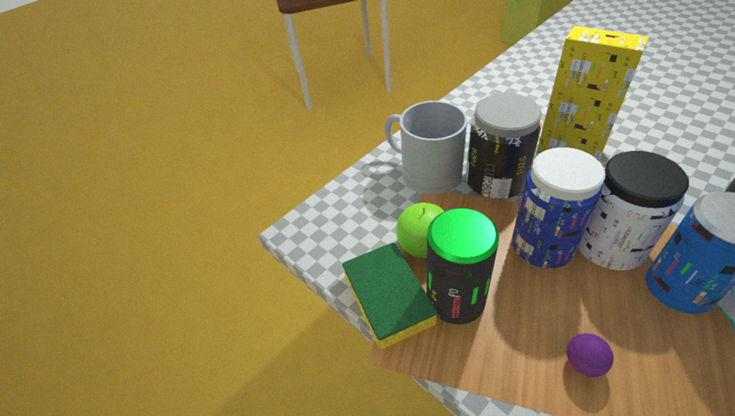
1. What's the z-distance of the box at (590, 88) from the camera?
~52.9 cm.
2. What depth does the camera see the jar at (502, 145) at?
~49.8 cm.
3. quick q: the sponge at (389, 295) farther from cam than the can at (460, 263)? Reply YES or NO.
YES.
